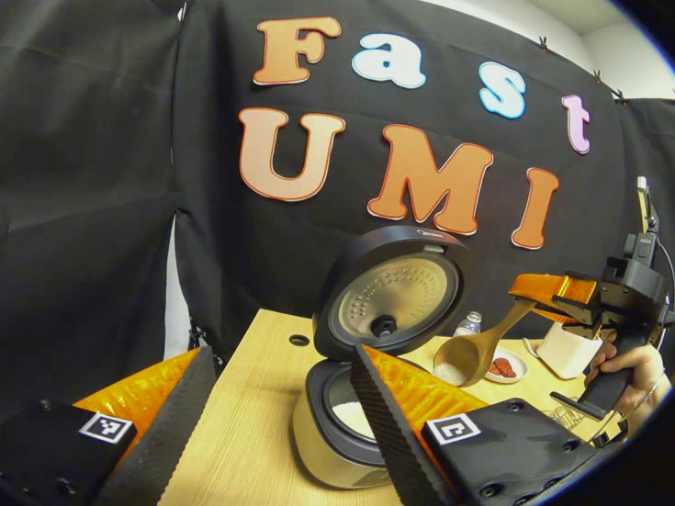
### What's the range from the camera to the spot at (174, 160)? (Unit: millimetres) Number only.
821

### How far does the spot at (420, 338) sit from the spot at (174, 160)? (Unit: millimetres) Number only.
918

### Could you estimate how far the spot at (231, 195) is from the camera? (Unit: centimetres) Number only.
91.9

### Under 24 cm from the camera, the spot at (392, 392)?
yes

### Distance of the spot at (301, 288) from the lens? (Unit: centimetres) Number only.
98.3

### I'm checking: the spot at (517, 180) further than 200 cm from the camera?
no

